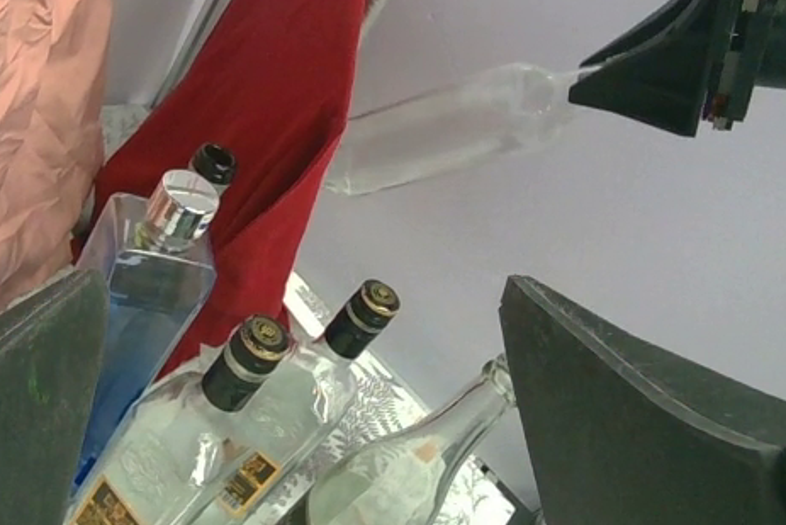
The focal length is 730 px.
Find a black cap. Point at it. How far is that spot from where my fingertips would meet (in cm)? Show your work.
Where the fingertips would meet: pixel (307, 288), depth ≈ 14.9 cm
Black cap: pixel (257, 349), depth ≈ 38.3 cm
Forward = object depth - fingertip depth = 38.3 - 14.9 = 23.4 cm
Right of the fingertips ≈ -3.0 cm
Down from the fingertips ≈ 6.1 cm
Straight-line distance = sqrt(forward^2 + right^2 + down^2) = sqrt(23.4^2 + (-3.0)^2 + 6.1^2) = 24.4 cm
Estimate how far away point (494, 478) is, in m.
0.849
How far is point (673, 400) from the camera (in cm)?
8.3
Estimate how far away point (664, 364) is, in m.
0.096
